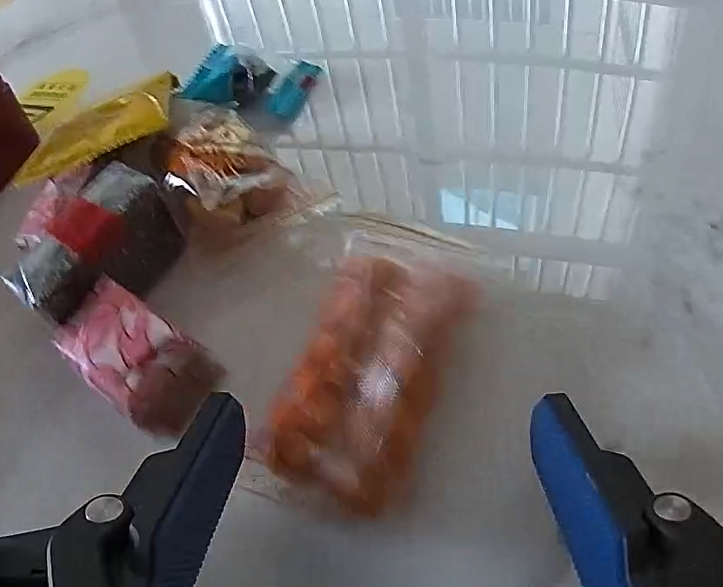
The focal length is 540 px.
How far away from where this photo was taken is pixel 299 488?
13.6cm

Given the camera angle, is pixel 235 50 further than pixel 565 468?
Yes

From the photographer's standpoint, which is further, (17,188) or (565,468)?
(17,188)

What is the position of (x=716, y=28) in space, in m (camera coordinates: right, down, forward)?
(0.211, -0.156, 0.239)

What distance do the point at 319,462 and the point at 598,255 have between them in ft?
0.36

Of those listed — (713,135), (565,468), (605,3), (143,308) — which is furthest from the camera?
(605,3)

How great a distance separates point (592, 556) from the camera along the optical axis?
0.232 ft

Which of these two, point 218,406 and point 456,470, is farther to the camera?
point 456,470

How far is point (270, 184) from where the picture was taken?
0.18 m

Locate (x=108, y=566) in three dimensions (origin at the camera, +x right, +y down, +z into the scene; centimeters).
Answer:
(-3.7, 4.0, 6.5)

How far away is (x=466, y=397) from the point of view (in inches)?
5.64

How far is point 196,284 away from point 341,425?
3.47 inches

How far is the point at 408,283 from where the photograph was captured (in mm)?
145

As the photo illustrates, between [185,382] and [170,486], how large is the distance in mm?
65

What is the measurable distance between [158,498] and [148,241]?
4.47 inches

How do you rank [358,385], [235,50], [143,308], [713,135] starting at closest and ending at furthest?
[358,385] < [143,308] < [713,135] < [235,50]

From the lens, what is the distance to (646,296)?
0.15 m

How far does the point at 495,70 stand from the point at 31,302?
21.7 cm

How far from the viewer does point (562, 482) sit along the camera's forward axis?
0.300 feet

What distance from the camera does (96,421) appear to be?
0.16 m

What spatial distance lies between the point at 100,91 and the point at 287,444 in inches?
11.04

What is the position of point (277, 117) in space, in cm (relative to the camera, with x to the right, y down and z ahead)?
(-3.9, -8.0, 23.4)

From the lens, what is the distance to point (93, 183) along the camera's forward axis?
175 mm
